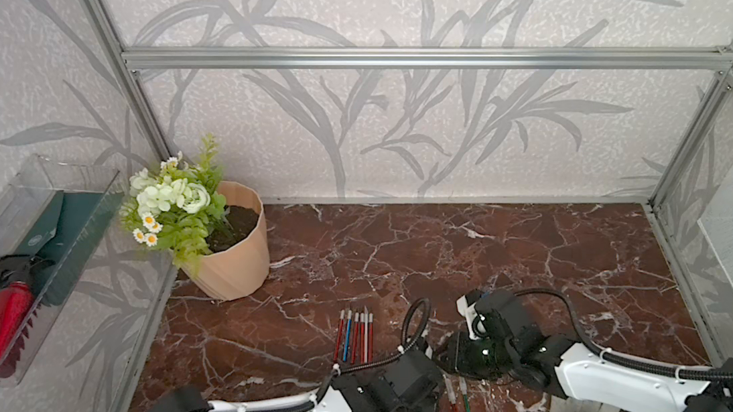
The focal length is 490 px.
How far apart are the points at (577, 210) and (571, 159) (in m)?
0.127
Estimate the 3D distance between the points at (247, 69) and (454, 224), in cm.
56.9
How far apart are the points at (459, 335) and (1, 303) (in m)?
0.618
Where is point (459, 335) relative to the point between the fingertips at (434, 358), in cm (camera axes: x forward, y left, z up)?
-8.9, -3.5, 5.7
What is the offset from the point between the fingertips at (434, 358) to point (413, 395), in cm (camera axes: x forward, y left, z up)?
-20.6, 4.2, -0.3
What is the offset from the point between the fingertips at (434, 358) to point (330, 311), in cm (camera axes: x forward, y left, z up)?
15.2, 20.6, 6.1
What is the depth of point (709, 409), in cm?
45.9
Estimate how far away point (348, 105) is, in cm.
107.1
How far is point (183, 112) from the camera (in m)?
1.073
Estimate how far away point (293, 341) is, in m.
0.991
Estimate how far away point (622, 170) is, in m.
1.211
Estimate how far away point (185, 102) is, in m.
1.054
